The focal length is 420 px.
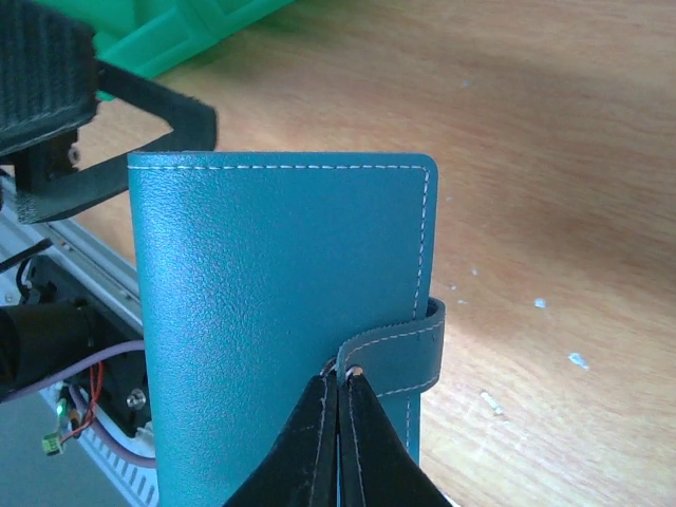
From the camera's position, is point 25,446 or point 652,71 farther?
point 25,446

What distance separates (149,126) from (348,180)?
0.300 meters

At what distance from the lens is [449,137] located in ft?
0.721

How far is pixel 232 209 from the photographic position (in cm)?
8.6

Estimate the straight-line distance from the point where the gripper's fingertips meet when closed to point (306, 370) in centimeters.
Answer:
1.0

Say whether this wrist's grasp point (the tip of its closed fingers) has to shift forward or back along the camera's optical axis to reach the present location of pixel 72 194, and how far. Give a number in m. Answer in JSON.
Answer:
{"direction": "forward", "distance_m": 0.044}

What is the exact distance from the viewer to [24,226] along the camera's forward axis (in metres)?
0.422

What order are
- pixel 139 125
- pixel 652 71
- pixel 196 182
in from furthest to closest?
pixel 139 125, pixel 652 71, pixel 196 182

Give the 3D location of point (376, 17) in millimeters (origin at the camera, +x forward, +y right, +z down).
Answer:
(242, 24, -137)

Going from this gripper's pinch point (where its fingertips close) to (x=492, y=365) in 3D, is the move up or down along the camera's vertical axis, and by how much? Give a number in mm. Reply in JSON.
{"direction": "down", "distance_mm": 24}

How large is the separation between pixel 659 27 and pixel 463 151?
94 mm

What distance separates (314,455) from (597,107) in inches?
7.94

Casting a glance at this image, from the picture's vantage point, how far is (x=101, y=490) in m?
0.343

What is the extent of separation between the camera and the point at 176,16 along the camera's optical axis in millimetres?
256

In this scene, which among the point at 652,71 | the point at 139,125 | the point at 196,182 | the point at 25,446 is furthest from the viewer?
the point at 25,446

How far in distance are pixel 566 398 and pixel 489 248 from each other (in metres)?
0.078

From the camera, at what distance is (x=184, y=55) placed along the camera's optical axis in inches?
10.93

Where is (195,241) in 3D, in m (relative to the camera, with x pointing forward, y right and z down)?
(0.086, -0.029, -0.002)

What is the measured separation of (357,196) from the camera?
0.093 m

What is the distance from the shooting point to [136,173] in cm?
8.3

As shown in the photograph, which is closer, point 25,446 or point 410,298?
point 410,298

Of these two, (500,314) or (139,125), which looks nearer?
(500,314)

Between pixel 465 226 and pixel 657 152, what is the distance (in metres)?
0.086

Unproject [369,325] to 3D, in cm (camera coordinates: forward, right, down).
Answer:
(10.2, 0.8, 1.8)

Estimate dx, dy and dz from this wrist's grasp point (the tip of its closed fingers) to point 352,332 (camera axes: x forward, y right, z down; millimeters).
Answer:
(6, 4, -14)

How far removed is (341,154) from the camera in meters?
0.090

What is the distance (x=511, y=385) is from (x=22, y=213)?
218mm
